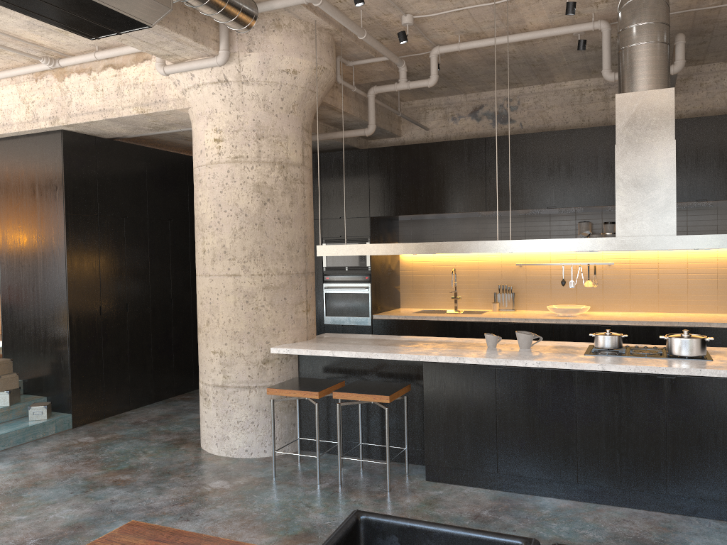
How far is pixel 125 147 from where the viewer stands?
705 cm

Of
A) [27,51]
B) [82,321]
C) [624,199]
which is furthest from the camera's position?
[82,321]

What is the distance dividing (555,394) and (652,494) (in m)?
0.86

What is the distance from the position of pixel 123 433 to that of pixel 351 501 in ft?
9.56

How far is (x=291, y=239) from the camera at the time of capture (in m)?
5.45

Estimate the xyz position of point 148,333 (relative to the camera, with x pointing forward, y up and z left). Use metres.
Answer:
(7.37, -0.72, 2.51)

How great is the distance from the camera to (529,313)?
769 cm

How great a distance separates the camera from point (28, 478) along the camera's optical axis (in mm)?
4943

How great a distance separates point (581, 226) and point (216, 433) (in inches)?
191

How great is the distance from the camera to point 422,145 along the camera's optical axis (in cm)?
750

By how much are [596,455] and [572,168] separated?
3587mm

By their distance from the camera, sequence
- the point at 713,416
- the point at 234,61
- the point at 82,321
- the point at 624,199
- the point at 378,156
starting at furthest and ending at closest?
the point at 378,156
the point at 82,321
the point at 234,61
the point at 624,199
the point at 713,416

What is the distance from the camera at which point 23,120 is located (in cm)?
632

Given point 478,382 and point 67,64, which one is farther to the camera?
point 67,64

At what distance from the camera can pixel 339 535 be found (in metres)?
2.22

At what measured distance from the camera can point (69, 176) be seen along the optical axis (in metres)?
6.37

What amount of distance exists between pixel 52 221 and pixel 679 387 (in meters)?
5.83

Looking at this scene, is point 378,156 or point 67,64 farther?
point 378,156

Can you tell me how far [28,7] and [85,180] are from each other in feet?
11.3

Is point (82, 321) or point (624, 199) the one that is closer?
point (624, 199)

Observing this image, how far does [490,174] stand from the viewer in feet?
23.6

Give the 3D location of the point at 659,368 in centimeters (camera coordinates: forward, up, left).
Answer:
(403, -62, -189)

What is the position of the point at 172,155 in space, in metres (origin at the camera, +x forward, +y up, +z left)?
(7.76, 1.45, 2.36)
